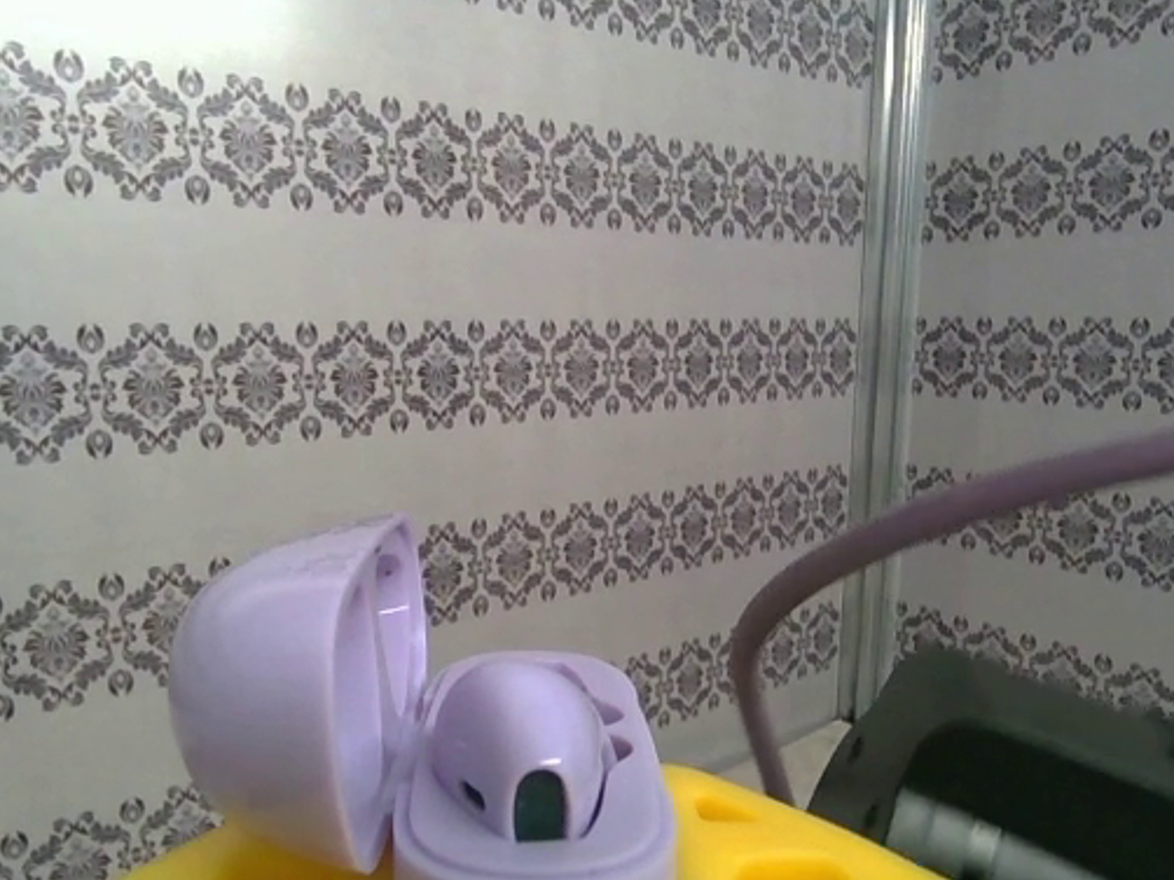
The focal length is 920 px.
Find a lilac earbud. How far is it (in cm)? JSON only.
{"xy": [525, 754], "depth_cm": 6.5}
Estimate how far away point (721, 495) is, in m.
0.775
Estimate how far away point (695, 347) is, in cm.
73.5
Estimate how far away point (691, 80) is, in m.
0.693
